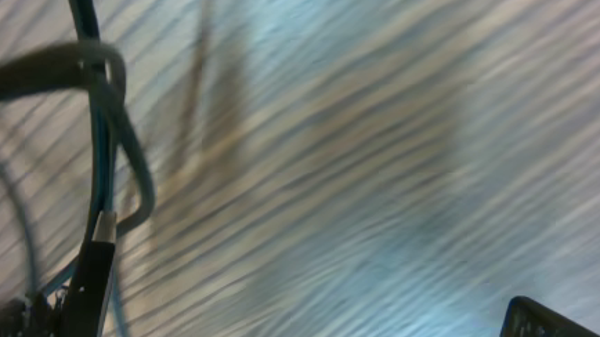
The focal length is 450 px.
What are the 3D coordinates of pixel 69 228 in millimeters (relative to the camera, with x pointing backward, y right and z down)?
(-187, -98, 25)

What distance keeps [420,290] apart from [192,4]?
14.4 cm

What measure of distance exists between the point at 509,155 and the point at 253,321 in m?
0.123

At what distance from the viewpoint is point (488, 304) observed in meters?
0.186

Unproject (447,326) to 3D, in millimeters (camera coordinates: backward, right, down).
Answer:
(-189, 61, 65)

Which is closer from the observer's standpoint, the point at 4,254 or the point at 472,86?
the point at 472,86

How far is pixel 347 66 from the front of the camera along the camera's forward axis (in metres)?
0.167

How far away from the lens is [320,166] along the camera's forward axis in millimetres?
176

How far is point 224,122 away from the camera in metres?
0.174

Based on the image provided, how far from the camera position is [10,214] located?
0.187 metres

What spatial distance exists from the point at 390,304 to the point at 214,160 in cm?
9.3

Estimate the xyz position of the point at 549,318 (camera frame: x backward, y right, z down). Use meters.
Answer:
(-0.082, 0.045, 0.027)

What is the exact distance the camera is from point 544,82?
0.164 meters

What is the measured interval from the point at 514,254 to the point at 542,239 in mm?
12

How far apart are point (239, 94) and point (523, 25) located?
106 mm

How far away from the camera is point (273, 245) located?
184 mm

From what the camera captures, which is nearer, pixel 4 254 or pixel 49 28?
pixel 49 28

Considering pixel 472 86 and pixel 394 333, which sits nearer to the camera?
pixel 472 86

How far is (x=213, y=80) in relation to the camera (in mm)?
170

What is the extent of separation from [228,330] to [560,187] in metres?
0.146

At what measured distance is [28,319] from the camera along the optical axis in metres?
0.080
